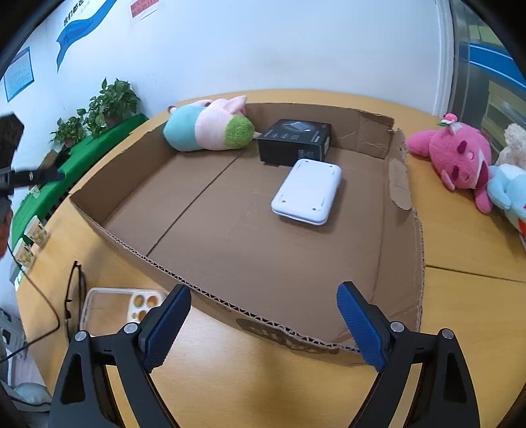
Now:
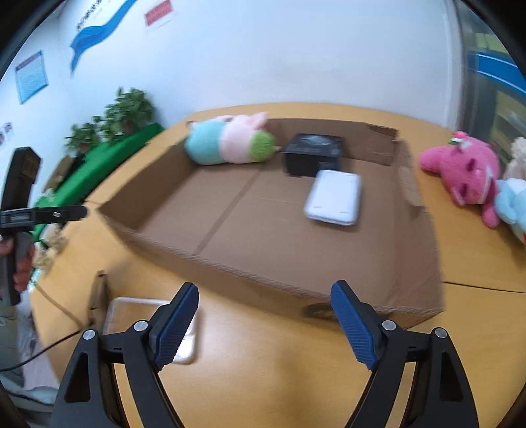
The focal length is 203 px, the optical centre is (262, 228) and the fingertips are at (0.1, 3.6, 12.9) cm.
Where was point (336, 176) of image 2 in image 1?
[313, 167]
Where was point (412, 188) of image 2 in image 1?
[403, 185]
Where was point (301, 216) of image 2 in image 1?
[269, 210]
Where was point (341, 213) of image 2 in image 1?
[313, 210]
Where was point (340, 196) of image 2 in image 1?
[314, 189]
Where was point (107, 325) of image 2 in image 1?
[84, 317]
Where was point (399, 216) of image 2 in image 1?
[385, 217]
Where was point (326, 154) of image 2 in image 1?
[307, 142]
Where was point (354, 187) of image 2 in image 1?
[333, 180]
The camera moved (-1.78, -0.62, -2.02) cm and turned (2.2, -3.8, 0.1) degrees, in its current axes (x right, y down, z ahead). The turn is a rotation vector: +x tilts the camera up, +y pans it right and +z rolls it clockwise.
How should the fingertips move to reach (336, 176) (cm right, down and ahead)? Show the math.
Match in image 1: (313, 167)
Lens distortion: small
Without the rotation = (313, 167) rotated by (-2.2, 3.8, -0.1) degrees = (327, 174)
Parallax in x = 327 - 336 = -9 px, too small to triangulate
Depth ≈ 30.2 cm
Right of the camera ≈ 11.8 cm
Down from the camera ≈ -8.1 cm
Offset = (right, down, depth) - fingertips = (11.8, -8.1, 30.2) - (0.1, 3.6, 12.9) = (11.7, -11.7, 17.3) cm
Between the fingers? no
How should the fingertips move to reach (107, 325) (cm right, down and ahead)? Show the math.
Match in image 1: (84, 317)
Lens distortion: too large to triangulate
Depth ≈ 20.3 cm
Right of the camera ≈ -22.4 cm
Down from the camera ≈ 14.1 cm
Offset = (right, down, depth) - fingertips = (-22.4, 14.1, 20.3) - (0.1, 3.6, 12.9) = (-22.5, 10.5, 7.4) cm
Between the fingers? no
